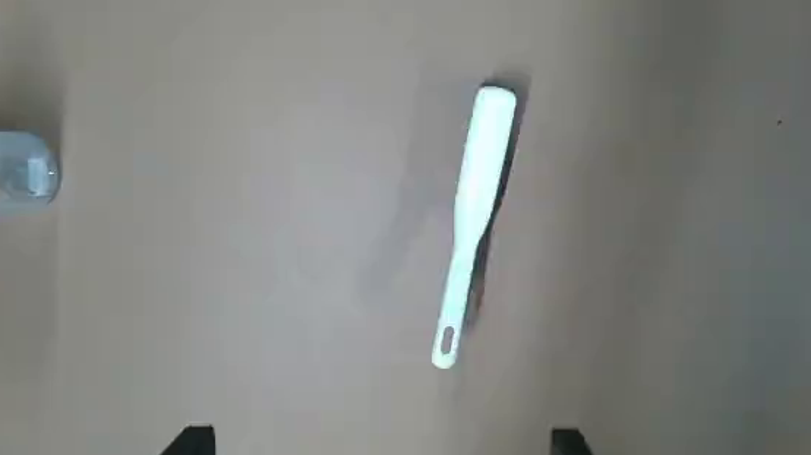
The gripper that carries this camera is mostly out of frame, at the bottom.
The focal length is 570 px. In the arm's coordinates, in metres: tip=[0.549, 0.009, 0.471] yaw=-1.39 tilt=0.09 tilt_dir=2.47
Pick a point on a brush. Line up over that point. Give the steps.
Brush: at (473, 223)
Where the gripper would land: (446, 220)
Gap right in the image ≈ 0.029 m
Gap up in the image ≈ 0.004 m
Image right, in the arm's axes = (cos(yaw), sin(yaw)) = (cos(-1.39), sin(-1.39)) = (0.180, -0.984)
Image up, in the arm's axes = (-sin(yaw), cos(yaw)) = (0.984, 0.180)
Move = gap right · image right + gap up · image up = 0.029 · (0.180, -0.984) + 0.004 · (0.984, 0.180) = (0.009, -0.028) m
New position = tip + move = (0.549, 0.009) + (0.009, -0.028) = (0.558, -0.019) m
Length of the move = √(0.009² + (-0.028)²) = 0.029 m
Lined up before the move (within 0.02 m)? 0.029 ≥ 0.02, so no
